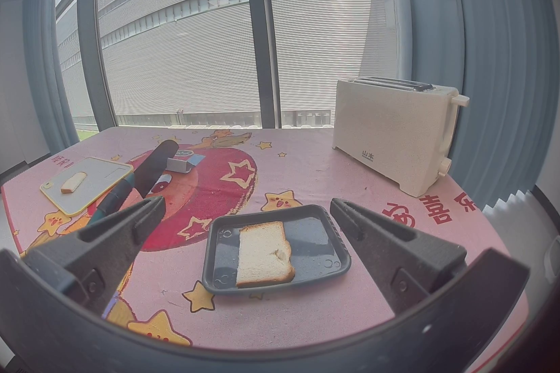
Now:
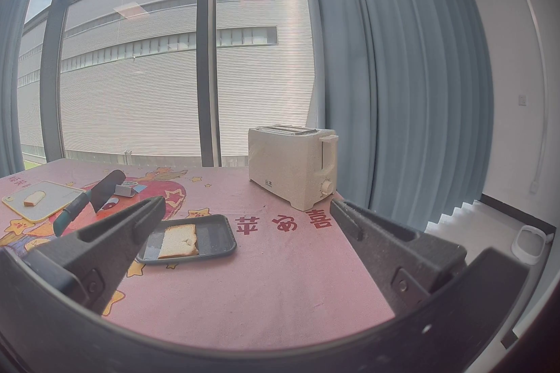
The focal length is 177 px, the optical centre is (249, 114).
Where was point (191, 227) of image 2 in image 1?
[278, 228]
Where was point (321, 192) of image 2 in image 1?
[438, 172]
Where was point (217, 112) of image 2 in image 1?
[276, 64]
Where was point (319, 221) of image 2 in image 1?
[438, 214]
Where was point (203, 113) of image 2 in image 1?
[262, 67]
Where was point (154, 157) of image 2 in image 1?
[208, 119]
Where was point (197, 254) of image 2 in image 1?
[295, 277]
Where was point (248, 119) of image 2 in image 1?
[314, 73]
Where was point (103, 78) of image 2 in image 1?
[145, 41]
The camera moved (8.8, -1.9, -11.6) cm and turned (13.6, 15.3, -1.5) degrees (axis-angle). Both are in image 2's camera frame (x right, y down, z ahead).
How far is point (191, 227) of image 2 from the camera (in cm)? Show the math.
In image 1: (278, 228)
Lens distortion: too large to triangulate
Depth by eye ≈ 27.9 cm
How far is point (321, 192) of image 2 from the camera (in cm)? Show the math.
In image 1: (438, 172)
Lens distortion: too large to triangulate
Depth by eye ≈ 35.3 cm
